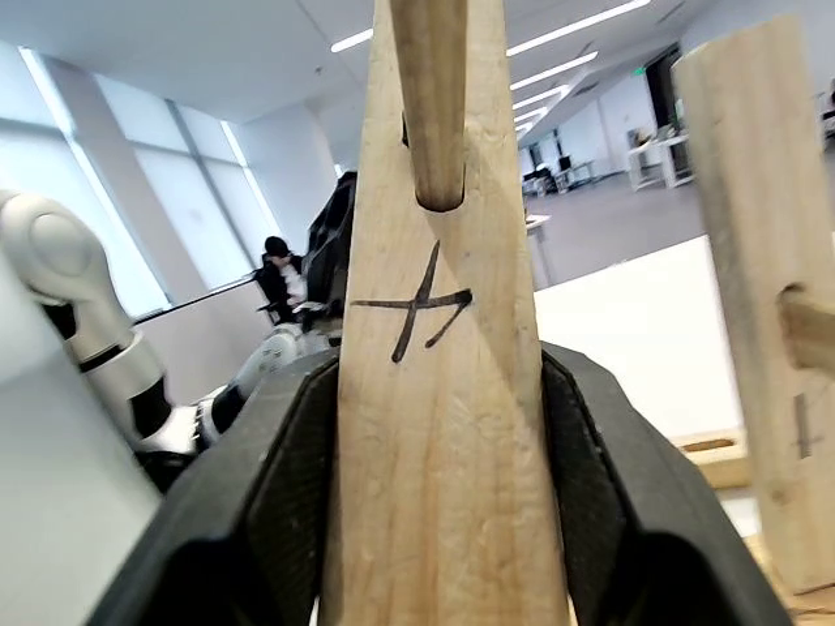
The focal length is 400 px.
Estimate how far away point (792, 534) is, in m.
0.160
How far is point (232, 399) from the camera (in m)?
0.309
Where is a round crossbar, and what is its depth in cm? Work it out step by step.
Position in the image: (429, 93)
Edges: (403, 106), (465, 106)
Span in the image = 465 − 403 = 62 px
Actual span ≈ 1.1 cm
Distance from the camera = focal length × actual span ÷ span in the image = 400 × 1.1 ÷ 62 = 7.1 cm
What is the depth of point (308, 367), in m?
0.082
